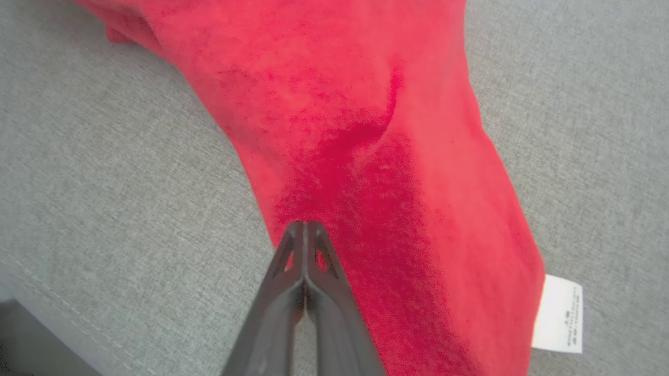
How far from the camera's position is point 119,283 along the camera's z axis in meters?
0.12

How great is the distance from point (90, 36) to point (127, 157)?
0.250 feet

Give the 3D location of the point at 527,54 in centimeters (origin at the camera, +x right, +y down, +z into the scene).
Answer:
(9.9, -6.9, 16.7)

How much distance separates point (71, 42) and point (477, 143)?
0.651ft

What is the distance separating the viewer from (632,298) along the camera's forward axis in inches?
4.92

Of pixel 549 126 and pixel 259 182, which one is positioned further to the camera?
pixel 549 126

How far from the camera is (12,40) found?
0.15m

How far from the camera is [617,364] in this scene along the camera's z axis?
0.12 metres

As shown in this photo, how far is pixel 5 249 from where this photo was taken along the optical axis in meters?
0.13

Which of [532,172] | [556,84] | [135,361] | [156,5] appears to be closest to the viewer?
[156,5]

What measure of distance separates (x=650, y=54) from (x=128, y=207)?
285 mm

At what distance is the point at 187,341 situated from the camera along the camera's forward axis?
11.7 centimetres

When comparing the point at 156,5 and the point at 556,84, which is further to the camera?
the point at 556,84

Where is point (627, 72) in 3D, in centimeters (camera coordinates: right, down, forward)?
(15.6, -6.2, 17.2)

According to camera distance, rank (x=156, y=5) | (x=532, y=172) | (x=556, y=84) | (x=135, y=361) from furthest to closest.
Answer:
(x=556, y=84) → (x=532, y=172) → (x=135, y=361) → (x=156, y=5)

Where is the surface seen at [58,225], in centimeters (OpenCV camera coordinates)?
(-12.0, 1.6, 12.7)

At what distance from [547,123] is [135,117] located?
0.19 metres

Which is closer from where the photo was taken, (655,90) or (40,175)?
(40,175)

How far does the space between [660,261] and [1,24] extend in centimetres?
33.8

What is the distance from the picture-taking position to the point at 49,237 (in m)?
0.13

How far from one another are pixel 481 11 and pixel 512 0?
0.02 meters

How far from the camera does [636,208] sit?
13.9cm

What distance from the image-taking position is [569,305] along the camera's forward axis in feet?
0.38
